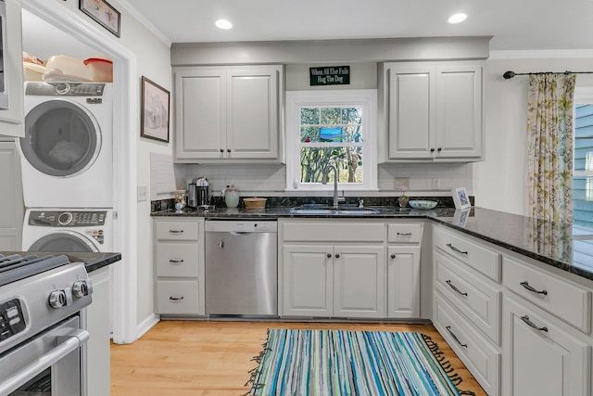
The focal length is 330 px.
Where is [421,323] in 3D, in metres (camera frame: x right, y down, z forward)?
(1.04, 1.05, 2.77)

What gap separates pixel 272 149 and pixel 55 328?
238 centimetres

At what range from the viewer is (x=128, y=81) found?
2.43 meters

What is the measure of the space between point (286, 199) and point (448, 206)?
1.64m

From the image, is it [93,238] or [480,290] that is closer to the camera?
[480,290]

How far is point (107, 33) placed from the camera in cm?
224

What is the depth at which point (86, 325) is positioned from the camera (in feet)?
3.42

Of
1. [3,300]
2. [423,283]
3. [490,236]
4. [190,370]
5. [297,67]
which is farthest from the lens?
[297,67]

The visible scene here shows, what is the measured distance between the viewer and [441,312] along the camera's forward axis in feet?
7.97

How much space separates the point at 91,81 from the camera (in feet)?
8.41

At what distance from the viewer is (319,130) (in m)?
3.48

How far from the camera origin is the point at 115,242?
2.43 meters

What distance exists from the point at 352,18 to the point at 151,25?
164 cm

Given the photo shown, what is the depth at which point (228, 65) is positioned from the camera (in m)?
3.09

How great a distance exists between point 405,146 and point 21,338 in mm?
2912

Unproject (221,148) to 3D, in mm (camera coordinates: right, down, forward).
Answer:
(-705, -464, 3121)

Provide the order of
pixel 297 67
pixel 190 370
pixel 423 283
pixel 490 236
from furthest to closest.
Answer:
pixel 297 67 → pixel 423 283 → pixel 190 370 → pixel 490 236

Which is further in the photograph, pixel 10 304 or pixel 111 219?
pixel 111 219

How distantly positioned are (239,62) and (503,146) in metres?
2.74

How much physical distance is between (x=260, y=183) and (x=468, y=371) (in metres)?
2.34

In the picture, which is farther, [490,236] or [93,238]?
[93,238]

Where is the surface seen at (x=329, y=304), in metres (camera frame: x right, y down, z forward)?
(0.27, 0.88, 2.74)

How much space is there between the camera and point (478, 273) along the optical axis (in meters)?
1.83
